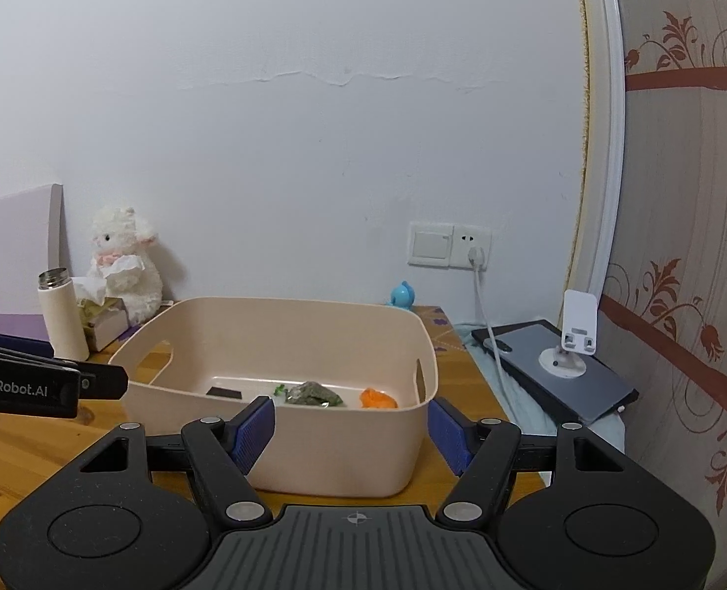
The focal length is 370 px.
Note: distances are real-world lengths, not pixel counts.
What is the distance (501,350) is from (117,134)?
2.969ft

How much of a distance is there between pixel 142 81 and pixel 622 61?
1.03m

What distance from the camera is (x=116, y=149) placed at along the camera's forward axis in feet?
2.00

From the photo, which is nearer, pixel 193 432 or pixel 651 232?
pixel 193 432

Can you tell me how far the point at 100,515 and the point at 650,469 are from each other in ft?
2.71

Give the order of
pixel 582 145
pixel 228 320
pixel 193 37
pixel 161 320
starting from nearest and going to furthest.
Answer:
pixel 161 320 < pixel 228 320 < pixel 193 37 < pixel 582 145

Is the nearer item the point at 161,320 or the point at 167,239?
the point at 161,320

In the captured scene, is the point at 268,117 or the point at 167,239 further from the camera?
the point at 167,239

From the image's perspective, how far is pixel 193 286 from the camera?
0.73m

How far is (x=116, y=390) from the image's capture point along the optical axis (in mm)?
156

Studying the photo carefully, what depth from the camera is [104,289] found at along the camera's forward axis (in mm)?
532

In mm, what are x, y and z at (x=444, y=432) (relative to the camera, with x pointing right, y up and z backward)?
(27, -46, -115)

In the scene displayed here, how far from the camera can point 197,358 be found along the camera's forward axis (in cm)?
44.7

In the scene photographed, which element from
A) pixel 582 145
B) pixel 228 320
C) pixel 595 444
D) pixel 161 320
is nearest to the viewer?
pixel 595 444

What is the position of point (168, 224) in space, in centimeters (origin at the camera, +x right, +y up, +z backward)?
(-40.4, 15.2, -68.2)

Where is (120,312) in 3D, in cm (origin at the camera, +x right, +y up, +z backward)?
(-44.4, -2.4, -56.9)

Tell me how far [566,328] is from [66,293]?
0.82 metres

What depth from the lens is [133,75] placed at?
1.824ft

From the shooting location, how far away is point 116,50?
0.53 meters

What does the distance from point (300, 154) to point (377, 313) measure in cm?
39.1

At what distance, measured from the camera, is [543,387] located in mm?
565

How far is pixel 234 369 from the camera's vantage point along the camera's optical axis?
463 millimetres

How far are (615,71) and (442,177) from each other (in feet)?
1.68
